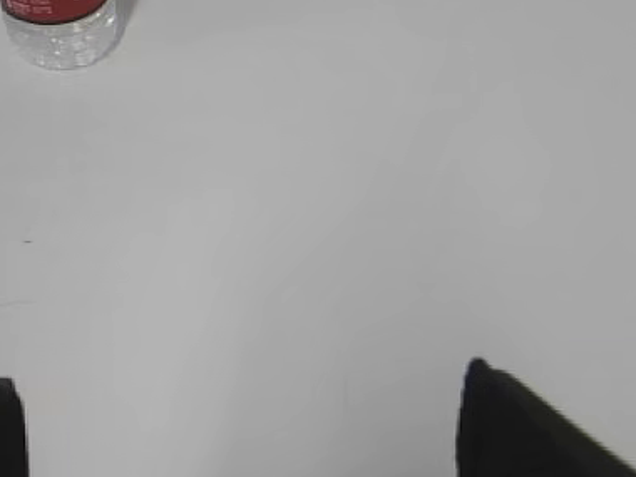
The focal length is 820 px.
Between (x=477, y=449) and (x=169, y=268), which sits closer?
(x=477, y=449)

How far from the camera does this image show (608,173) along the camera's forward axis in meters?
0.455

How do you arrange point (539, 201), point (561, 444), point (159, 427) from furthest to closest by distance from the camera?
point (539, 201) > point (159, 427) > point (561, 444)

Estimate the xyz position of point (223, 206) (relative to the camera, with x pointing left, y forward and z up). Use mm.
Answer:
(49, 419, 16)

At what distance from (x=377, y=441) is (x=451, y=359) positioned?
0.178 feet

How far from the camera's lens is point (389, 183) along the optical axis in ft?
1.436

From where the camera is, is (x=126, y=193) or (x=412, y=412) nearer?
(x=412, y=412)

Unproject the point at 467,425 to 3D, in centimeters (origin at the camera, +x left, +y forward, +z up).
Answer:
(-2.1, 11.6, -2.6)

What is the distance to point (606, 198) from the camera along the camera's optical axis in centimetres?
44.4

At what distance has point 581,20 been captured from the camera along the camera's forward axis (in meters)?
0.531

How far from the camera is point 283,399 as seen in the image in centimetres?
35.8

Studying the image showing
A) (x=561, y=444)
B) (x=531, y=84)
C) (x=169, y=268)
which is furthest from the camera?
(x=531, y=84)

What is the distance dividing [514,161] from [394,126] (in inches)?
2.65

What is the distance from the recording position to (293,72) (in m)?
0.483

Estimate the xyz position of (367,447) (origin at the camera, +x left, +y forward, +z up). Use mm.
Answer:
(-21, 348, -88)

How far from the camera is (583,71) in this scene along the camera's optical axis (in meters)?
0.503

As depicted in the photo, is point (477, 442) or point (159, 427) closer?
point (477, 442)

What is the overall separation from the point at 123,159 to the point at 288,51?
12.7cm

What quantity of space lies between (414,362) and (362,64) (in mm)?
198

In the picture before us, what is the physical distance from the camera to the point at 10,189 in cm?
41.3

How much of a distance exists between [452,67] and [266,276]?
7.37 inches

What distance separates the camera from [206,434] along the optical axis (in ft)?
1.131

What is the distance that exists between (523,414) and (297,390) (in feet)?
0.864
